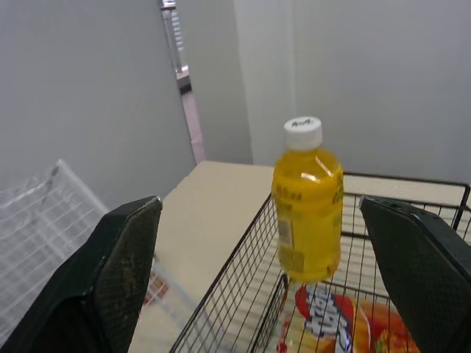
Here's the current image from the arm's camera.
**Question:** What depth does the camera see the cap near 303,132 at?
A. 10.6cm
B. 21.6cm
**Answer:** B

**Question:** Before the grasp: does the yellow bottle near 307,174 fit within a 2.4cm grip aperture?
A. Yes
B. No
**Answer:** B

**Question:** Guess how far the yellow bottle near 307,174 is from the lens.
A. 22.3cm
B. 14.3cm
**Answer:** A

**Question:** I need the width of the cap near 303,132.
A. 5.7cm
B. 23.2cm
C. 2.8cm
D. 11.5cm
**Answer:** C

